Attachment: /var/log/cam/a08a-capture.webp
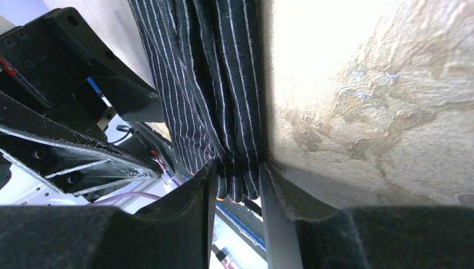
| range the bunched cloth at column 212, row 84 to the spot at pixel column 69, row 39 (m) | 0.14 |
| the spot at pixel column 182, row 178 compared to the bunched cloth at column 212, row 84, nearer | bunched cloth at column 212, row 84 |
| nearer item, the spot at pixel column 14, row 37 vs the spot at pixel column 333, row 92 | spot at pixel column 333, row 92 |
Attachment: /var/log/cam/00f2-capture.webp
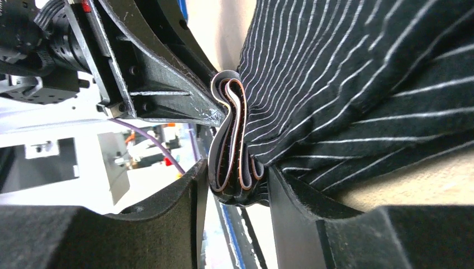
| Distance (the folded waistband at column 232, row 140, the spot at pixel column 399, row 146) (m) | 0.09 |
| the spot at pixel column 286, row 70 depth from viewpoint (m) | 0.11 |
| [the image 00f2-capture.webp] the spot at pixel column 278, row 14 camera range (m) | 0.11 |
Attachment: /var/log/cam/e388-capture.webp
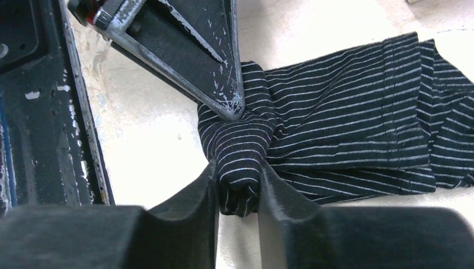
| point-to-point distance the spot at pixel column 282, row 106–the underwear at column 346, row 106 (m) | 0.04 |
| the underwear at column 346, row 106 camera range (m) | 0.15 |
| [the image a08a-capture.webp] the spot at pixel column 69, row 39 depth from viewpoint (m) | 0.18 |
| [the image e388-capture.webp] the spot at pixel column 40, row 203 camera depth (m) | 0.18 |
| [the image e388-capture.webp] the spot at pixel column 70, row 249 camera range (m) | 0.03 |
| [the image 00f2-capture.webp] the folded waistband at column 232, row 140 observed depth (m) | 0.15 |
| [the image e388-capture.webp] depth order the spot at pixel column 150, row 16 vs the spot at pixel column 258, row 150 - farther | spot at pixel column 258, row 150 |
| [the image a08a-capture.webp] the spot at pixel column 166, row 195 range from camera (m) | 0.09 |
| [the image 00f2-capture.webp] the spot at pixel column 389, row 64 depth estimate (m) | 0.06 |
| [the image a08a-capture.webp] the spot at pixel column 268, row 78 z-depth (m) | 0.10 |
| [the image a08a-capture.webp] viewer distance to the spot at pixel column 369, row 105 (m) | 0.07 |
